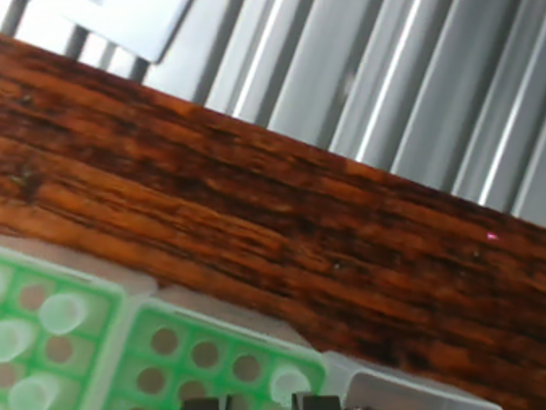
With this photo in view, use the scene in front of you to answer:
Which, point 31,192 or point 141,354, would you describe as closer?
point 141,354

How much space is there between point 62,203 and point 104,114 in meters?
0.058

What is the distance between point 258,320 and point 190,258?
0.056 metres

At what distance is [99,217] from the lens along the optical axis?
43.0 centimetres

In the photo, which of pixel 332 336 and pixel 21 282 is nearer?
pixel 21 282

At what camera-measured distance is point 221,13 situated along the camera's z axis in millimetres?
439

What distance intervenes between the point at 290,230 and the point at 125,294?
0.502 ft

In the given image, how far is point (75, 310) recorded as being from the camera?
28.2 centimetres

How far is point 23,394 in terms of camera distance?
0.279 m

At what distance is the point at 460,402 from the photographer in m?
0.355

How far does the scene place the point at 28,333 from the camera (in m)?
0.285

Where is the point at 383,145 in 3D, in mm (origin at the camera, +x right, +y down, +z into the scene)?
(67, -36, 441)

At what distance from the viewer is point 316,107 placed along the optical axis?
17.32 inches

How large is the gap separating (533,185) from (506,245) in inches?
1.60

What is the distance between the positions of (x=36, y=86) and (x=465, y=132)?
0.257 meters

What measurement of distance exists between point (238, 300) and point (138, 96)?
0.442 ft

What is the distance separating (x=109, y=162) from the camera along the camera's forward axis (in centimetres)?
43.1

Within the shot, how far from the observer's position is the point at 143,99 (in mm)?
433

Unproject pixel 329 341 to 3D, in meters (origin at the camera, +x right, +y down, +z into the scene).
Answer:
(0.034, 0.081, 0.433)

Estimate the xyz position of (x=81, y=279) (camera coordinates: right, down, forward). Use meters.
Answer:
(-0.078, 0.030, 0.299)
